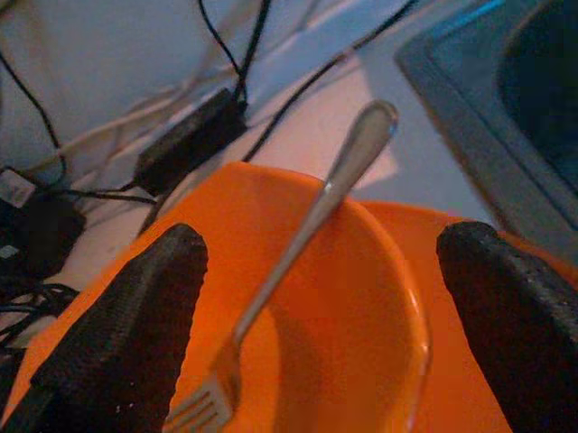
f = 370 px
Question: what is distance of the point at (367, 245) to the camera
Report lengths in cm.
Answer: Roughly 12.0 cm

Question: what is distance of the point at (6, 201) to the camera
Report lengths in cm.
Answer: Roughly 38.6 cm

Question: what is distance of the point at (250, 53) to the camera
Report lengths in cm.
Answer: Roughly 29.7 cm

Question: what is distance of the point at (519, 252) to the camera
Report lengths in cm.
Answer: Roughly 7.5 cm

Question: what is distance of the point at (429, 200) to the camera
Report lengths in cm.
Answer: Roughly 19.4 cm

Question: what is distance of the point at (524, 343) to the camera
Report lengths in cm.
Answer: Roughly 6.7 cm

